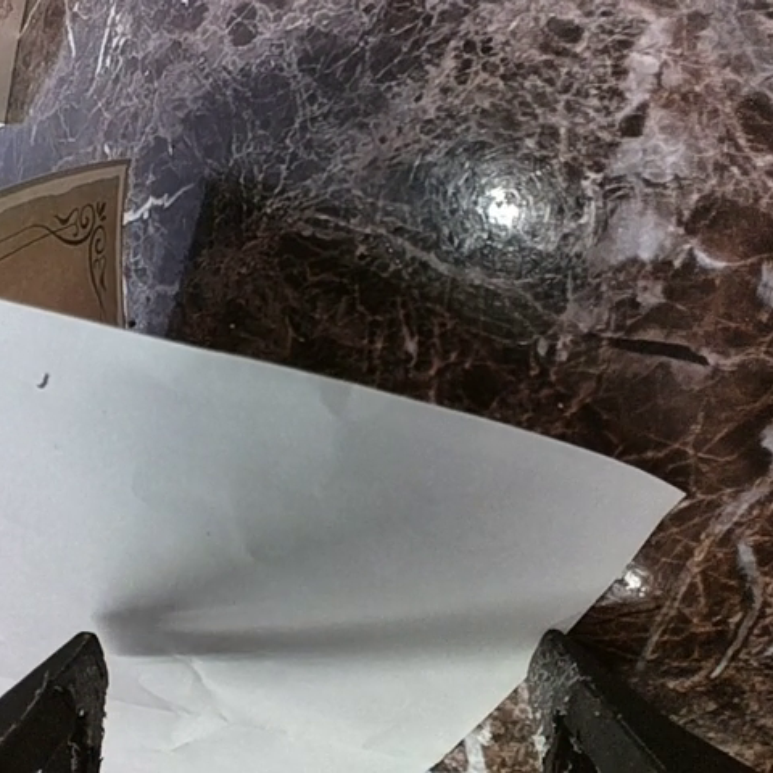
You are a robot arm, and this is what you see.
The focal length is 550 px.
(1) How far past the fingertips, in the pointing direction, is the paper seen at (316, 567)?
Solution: It's 1.1 cm.
